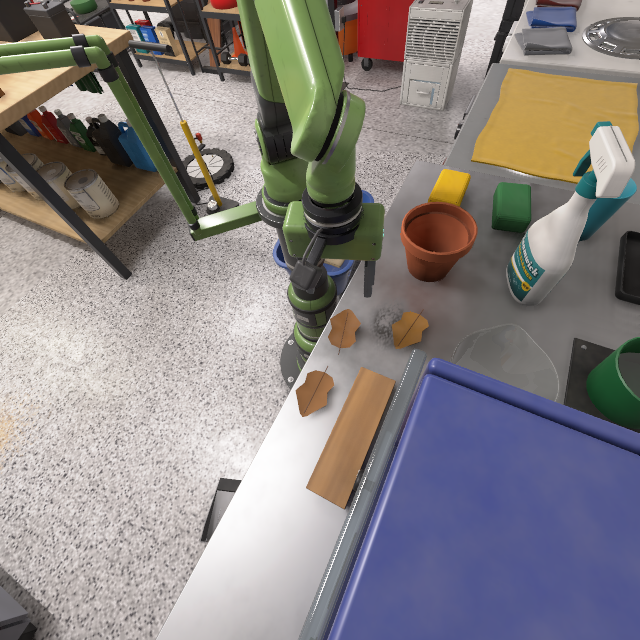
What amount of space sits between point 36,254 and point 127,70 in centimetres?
130.7

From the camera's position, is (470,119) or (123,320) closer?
(470,119)

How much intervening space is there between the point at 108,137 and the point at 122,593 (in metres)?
2.165

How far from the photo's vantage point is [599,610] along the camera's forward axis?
0.469 ft

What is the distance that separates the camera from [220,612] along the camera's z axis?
16.63 inches

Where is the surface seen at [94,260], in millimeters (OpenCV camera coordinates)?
(-1384, -365, 2041)

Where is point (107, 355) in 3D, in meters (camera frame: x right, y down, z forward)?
(-1.078, 0.180, 1.688)

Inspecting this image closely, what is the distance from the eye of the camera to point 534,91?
1.011 m

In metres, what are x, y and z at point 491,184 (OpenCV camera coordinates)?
(0.393, -0.310, 0.762)

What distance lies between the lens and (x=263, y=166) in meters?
0.661

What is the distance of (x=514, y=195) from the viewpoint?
683mm

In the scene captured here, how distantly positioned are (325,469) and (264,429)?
101.3 centimetres

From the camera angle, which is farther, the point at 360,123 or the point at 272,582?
the point at 272,582

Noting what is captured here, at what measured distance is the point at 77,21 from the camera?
3.000 meters

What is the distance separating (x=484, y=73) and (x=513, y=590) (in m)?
3.523

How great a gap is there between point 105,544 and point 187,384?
656 millimetres

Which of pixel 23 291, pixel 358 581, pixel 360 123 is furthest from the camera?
pixel 23 291

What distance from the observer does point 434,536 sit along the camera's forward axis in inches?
6.37

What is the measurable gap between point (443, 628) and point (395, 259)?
1.976ft

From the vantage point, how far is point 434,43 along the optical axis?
2.228m

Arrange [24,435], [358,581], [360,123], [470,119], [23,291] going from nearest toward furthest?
[358,581]
[360,123]
[470,119]
[24,435]
[23,291]

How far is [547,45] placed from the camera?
3.630ft

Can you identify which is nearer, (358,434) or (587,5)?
(358,434)
